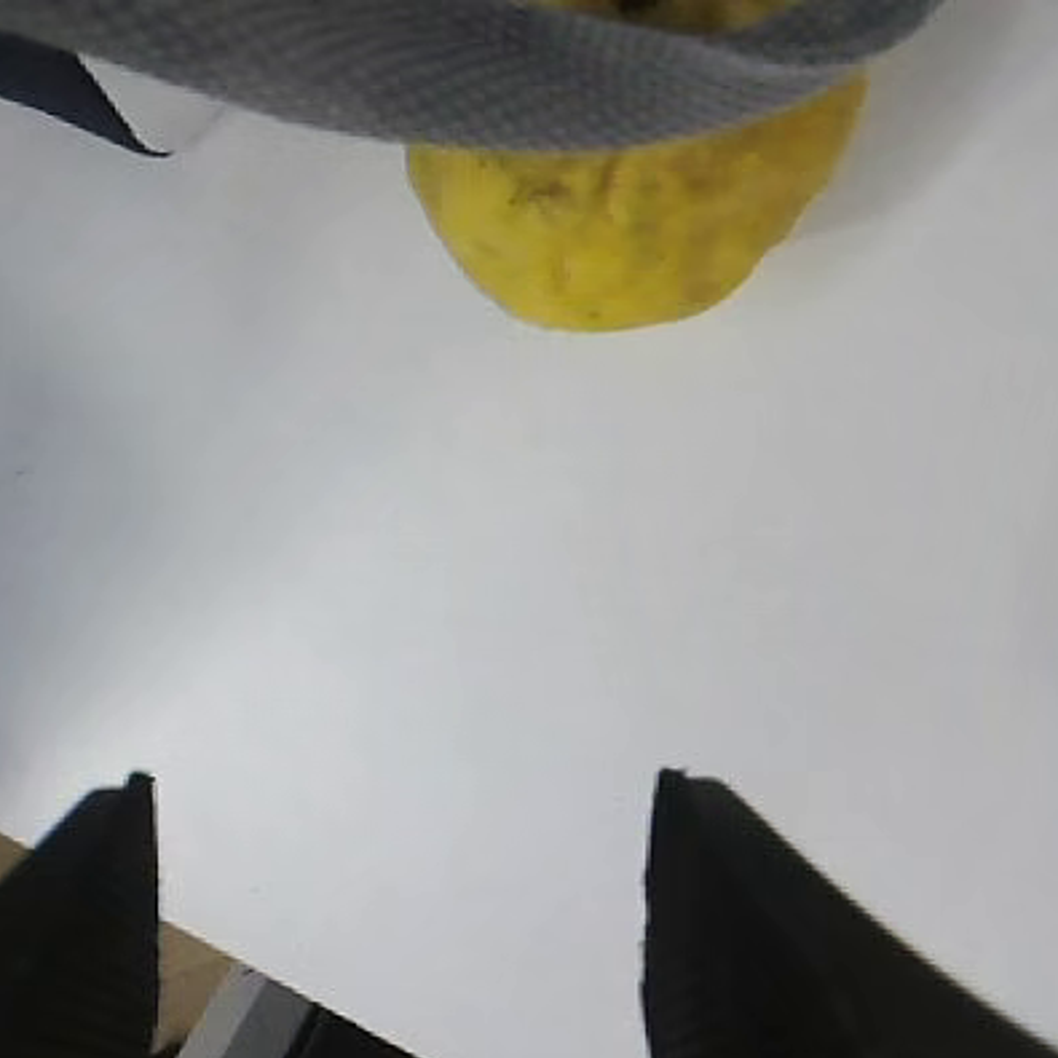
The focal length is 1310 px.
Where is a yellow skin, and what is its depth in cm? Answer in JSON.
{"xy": [646, 234], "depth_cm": 21.7}
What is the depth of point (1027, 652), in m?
0.26
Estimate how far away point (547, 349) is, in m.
0.29
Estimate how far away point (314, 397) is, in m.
0.31
